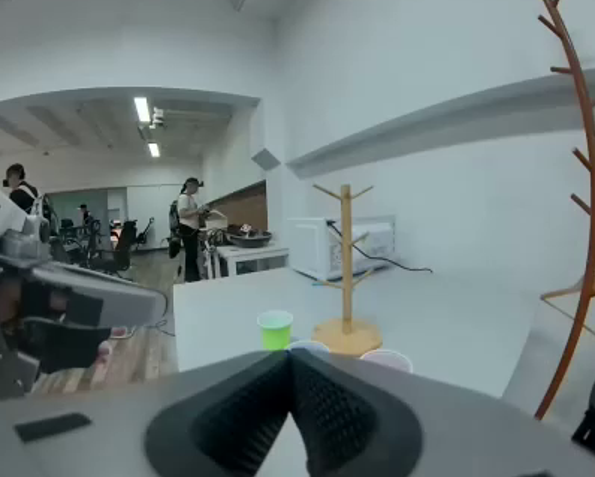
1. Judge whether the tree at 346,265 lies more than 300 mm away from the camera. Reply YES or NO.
YES.
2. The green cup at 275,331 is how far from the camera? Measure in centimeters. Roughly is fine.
About 41 cm.
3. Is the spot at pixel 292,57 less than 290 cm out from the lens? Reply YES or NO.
YES.
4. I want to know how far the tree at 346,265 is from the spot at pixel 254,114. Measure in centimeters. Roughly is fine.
About 213 cm.
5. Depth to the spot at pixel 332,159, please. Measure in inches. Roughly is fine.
About 65 in.
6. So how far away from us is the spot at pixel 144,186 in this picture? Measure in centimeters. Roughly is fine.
About 498 cm.
